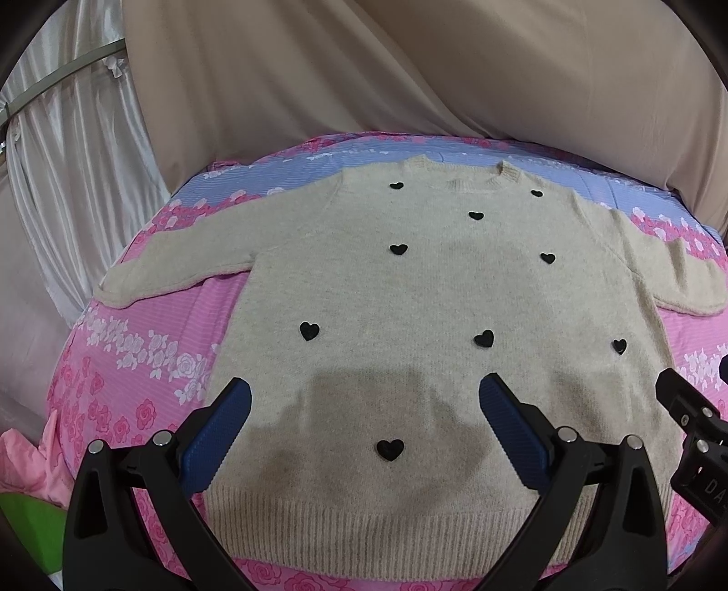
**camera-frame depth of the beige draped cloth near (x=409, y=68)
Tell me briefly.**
The depth is 37.6 cm.

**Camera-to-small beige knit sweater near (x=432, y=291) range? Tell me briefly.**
It's roughly 25.7 cm from the lens.

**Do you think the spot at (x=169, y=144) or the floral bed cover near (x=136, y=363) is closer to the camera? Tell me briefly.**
The floral bed cover near (x=136, y=363) is nearer the lens.

